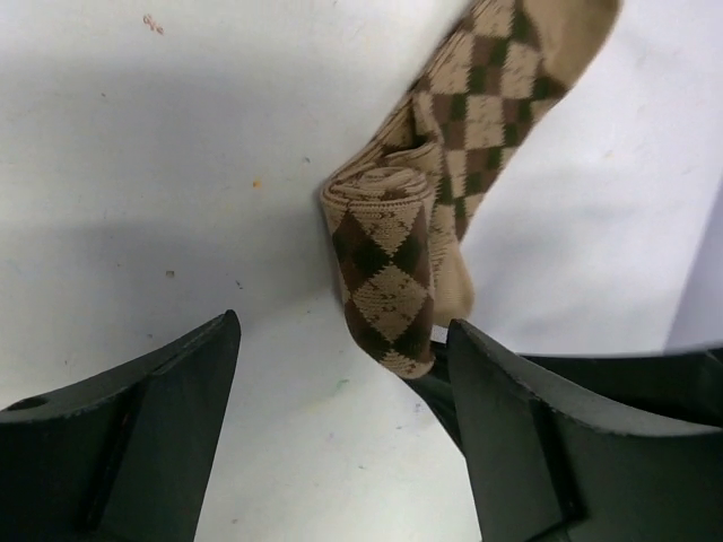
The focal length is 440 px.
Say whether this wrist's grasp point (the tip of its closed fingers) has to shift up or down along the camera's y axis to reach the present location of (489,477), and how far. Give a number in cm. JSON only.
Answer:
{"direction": "down", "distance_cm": 3.1}

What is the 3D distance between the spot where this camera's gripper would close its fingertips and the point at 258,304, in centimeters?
4.4

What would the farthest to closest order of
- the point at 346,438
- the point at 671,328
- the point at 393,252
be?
the point at 671,328 → the point at 346,438 → the point at 393,252

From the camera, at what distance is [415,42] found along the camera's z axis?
0.182 m

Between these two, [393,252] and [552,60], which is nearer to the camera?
[393,252]

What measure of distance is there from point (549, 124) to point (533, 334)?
0.153m

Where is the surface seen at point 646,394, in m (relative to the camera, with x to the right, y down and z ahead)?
(0.097, 0.041, 0.147)

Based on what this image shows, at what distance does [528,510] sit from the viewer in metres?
0.082

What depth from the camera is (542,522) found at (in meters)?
0.076

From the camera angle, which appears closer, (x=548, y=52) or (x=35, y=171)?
(x=35, y=171)

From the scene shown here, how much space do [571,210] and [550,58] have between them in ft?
0.395

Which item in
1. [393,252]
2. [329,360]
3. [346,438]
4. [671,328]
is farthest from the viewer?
[671,328]

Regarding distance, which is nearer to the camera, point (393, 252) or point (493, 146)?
point (393, 252)

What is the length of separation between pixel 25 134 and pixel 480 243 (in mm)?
211

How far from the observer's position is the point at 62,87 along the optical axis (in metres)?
0.117

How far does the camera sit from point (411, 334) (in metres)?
0.174

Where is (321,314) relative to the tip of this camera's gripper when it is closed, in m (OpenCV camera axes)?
(-0.011, 0.000, 0.048)

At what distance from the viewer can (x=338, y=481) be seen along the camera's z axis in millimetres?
242

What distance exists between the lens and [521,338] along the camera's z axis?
1.050 ft

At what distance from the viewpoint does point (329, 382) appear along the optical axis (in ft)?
0.701

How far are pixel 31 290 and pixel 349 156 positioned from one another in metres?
0.118

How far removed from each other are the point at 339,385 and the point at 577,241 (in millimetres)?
219

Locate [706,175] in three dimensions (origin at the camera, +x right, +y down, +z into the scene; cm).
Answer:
(36.6, -10.4, 46.2)

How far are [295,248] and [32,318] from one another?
0.089m

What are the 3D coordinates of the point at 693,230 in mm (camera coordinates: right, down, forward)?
(376, -49, 493)

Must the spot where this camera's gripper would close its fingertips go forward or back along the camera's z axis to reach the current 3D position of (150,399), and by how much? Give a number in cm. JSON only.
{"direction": "back", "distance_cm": 6.2}

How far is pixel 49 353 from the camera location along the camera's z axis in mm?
135
